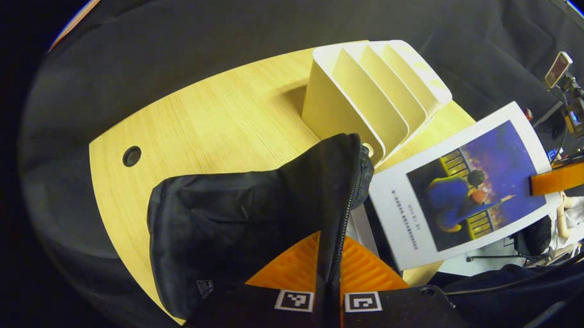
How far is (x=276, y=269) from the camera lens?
0.095 m

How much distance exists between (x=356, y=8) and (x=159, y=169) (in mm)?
763

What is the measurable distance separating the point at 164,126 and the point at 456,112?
0.985 m

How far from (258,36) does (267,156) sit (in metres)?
0.390

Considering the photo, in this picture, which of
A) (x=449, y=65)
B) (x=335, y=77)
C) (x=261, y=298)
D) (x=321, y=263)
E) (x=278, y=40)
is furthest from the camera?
(x=449, y=65)

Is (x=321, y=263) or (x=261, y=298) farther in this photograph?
(x=321, y=263)

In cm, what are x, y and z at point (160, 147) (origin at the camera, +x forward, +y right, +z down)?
(41.6, -31.6, -4.0)

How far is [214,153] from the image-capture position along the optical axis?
0.422 m

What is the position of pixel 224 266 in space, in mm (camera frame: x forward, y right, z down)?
(282, -117, 186)

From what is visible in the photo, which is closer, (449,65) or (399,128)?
(399,128)

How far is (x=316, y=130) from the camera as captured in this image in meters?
0.453

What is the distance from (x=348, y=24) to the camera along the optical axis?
21.37 inches

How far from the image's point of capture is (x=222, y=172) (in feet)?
1.319

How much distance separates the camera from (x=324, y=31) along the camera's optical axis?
21.85 inches

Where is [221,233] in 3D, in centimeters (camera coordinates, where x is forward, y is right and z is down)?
(31.5, -12.2, 13.1)

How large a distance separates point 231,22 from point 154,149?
0.389m

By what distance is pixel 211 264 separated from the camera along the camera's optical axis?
0.280 meters

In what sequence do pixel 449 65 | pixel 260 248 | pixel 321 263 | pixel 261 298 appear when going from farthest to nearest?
pixel 449 65, pixel 260 248, pixel 321 263, pixel 261 298

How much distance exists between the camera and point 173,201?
31.2 cm

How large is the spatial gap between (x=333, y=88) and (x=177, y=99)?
431 millimetres

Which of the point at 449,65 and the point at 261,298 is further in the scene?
the point at 449,65

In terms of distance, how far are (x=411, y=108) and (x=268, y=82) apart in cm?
38.6

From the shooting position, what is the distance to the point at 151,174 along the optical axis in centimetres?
38.1
